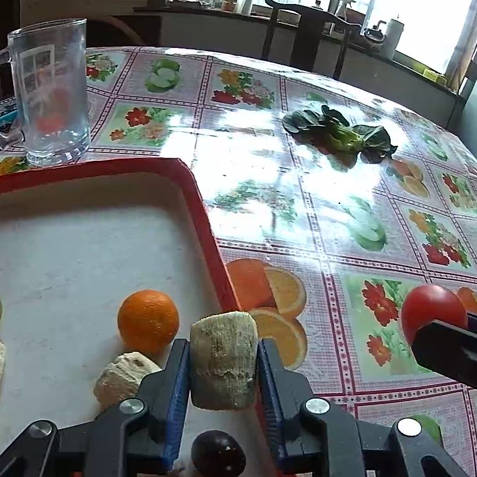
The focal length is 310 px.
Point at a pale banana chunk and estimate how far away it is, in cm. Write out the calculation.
Location: (223, 340)
Endpoints: (190, 360), (255, 361)
Span in the image = sqrt((255 - 190)^2 + (361 - 360)^2) = 65 px
Actual span ≈ 2.3 cm
Distance from the camera = focal length * actual span / span in the image = 310 * 2.3 / 65 = 11.0 cm
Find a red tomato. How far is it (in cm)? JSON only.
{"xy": [428, 302], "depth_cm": 10.5}
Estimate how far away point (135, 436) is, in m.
0.071
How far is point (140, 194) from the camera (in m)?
0.255
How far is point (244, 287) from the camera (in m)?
0.220
